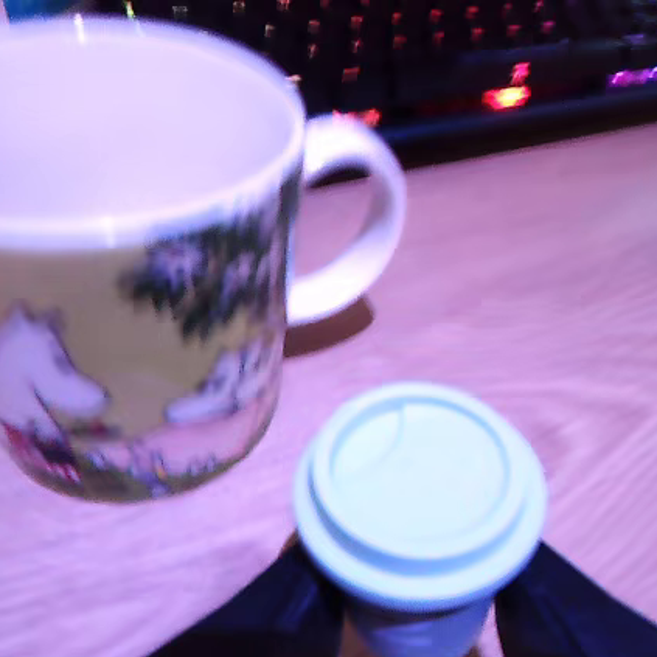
| width of the cup at <421, 490> in scene | 0.034 metres |
| the cup at <421, 490> depth | 0.099 metres |
